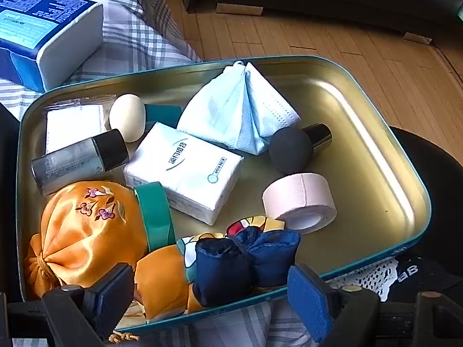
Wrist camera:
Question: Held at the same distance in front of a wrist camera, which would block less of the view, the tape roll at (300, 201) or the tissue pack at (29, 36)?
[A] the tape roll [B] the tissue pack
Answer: [A] the tape roll

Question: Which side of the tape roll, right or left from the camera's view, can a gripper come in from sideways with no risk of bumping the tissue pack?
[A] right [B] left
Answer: [A] right

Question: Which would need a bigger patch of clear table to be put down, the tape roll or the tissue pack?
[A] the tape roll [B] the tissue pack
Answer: [B] the tissue pack

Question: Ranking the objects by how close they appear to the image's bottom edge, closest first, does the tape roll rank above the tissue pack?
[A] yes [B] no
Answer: [A] yes

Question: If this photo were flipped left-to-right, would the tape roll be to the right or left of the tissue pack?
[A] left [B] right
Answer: [A] left

